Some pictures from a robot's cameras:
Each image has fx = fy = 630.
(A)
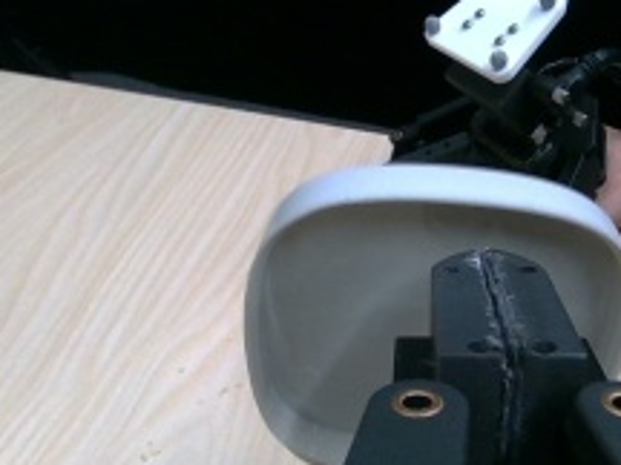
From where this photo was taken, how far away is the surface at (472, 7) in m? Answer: 0.252 m.
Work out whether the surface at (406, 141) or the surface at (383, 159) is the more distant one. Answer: The surface at (383, 159).
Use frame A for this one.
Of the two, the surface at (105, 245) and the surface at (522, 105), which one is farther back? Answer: The surface at (105, 245).
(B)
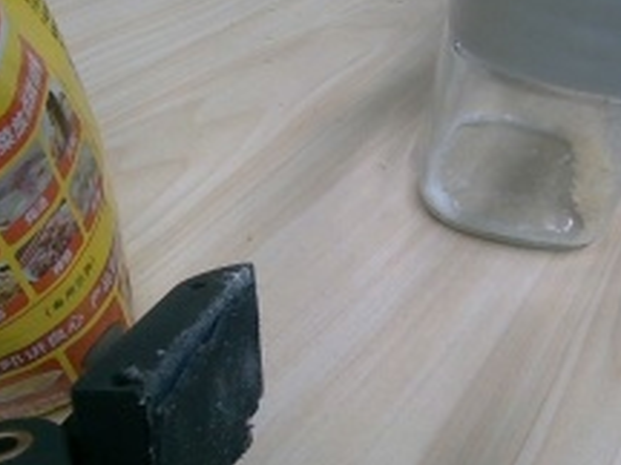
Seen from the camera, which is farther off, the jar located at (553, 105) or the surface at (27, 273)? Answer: The jar located at (553, 105).
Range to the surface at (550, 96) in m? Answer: 0.166 m.
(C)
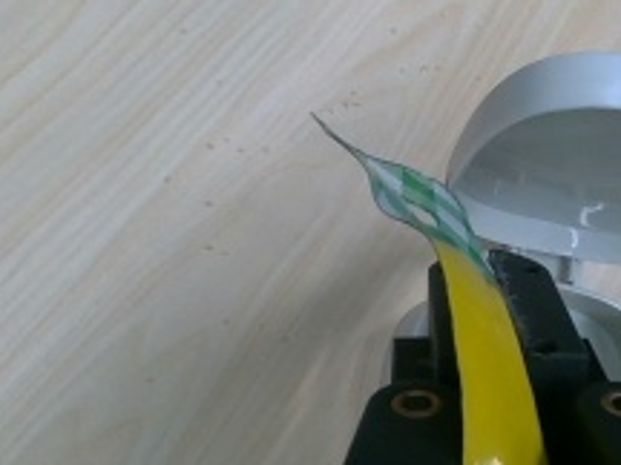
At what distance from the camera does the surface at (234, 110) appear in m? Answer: 0.290 m.
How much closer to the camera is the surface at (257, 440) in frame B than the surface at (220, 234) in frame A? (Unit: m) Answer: 0.213 m.
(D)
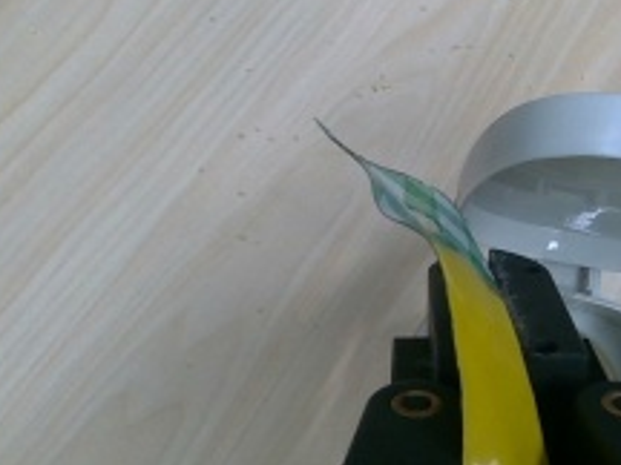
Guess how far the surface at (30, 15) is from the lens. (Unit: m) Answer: 0.303 m.
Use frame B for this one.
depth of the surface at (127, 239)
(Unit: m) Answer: 0.214 m.
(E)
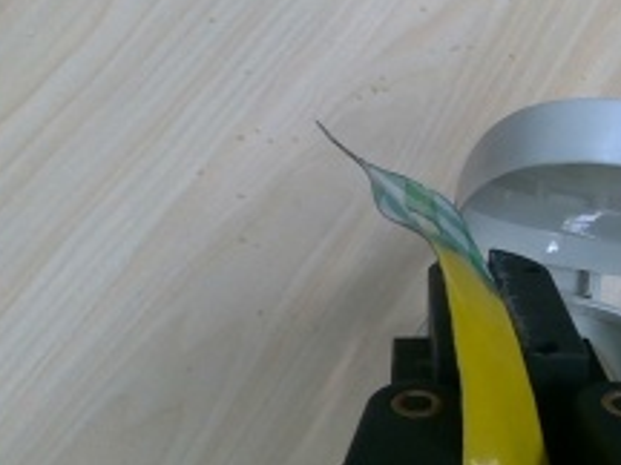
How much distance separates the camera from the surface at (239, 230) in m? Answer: 0.279 m.
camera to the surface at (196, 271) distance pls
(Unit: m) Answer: 0.277 m.
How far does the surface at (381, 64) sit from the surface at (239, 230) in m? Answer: 0.098 m.
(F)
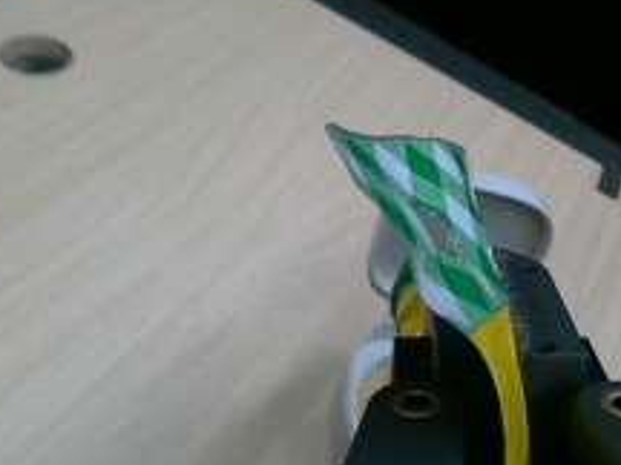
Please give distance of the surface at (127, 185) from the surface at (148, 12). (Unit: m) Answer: 0.204 m.
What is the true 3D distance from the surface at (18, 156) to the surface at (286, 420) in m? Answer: 0.252 m.
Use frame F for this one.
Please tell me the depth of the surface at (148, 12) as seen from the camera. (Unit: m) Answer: 0.579 m.
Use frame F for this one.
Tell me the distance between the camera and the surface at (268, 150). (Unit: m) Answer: 0.493 m.
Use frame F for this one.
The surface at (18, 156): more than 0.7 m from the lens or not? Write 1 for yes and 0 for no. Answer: 0
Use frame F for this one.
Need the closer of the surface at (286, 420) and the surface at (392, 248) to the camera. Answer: The surface at (392, 248).
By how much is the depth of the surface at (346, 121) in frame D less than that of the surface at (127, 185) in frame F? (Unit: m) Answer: 0.166 m.
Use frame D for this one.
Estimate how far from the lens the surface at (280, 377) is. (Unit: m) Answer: 0.267 m.
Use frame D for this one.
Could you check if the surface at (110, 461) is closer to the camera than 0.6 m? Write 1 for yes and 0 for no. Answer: 1
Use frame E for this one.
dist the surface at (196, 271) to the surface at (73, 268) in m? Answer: 0.050 m.
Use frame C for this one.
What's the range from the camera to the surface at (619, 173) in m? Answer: 0.136 m.
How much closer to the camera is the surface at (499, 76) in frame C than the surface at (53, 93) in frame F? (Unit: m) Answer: 0.198 m.
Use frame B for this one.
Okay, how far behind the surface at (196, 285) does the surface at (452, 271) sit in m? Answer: 0.111 m.
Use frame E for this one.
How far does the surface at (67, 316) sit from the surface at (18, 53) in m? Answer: 0.117 m.
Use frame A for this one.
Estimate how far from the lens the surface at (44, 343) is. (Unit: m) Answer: 0.318 m.
